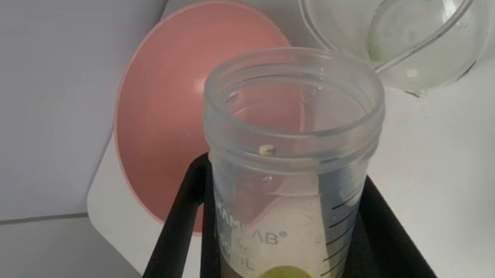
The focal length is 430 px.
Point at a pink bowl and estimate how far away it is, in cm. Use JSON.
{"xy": [217, 29], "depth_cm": 28.9}
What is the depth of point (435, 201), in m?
0.278
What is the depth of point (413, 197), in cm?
28.5
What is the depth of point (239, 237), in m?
0.096
